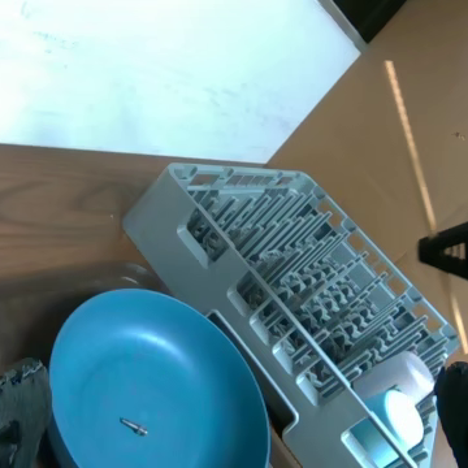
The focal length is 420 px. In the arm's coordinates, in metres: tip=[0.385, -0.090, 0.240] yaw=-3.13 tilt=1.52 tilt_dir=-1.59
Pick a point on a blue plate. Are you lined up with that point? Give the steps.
Blue plate: at (150, 368)
Where the gripper would land if lowered straight down: below the picture
Offset right in the picture ≈ 0.069 m
Offset up in the picture ≈ 0.217 m
Picture right, in the arm's axes = (cos(yaw), sin(yaw)) = (cos(-3.13), sin(-3.13)) = (-1.000, -0.012)
Picture up, in the arm's axes = (-sin(yaw), cos(yaw)) = (0.012, -1.000)
Move = offset right × picture right + offset up × picture up = 0.069 × (-1.000, -0.012) + 0.217 × (0.012, -1.000) = (-0.066, -0.218) m
Target = tip + move = (0.385, -0.090) + (-0.066, -0.218) = (0.319, -0.308) m
Length of the move = √((-0.066)² + (-0.218)²) = 0.228 m
Lined up (within 0.02 m)? 0.228 ≥ 0.02, so no
